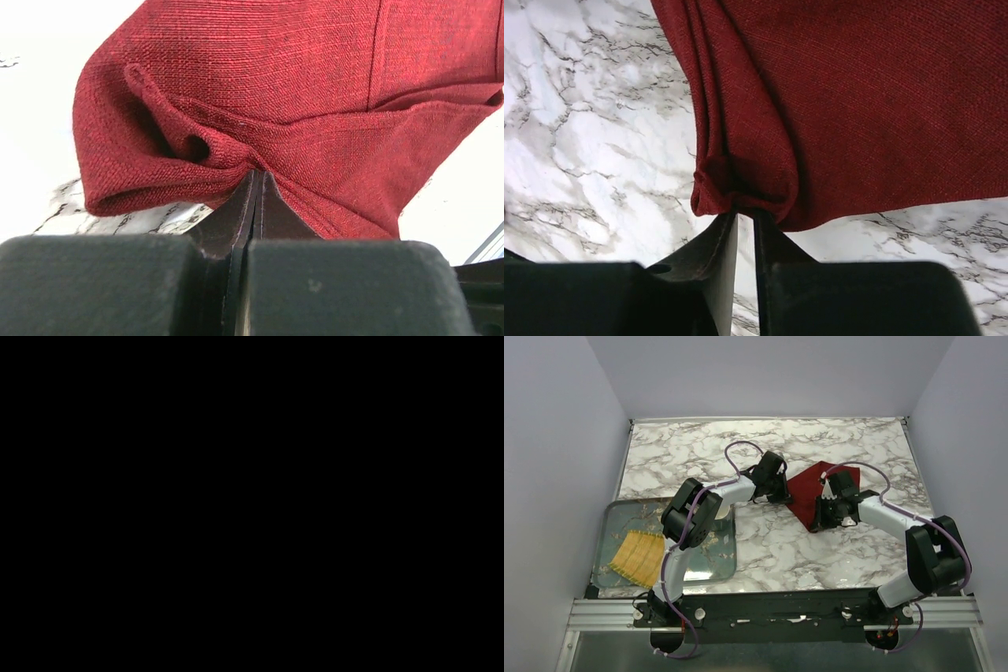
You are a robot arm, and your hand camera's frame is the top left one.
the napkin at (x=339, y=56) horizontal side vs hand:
right
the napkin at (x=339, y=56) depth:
160 mm
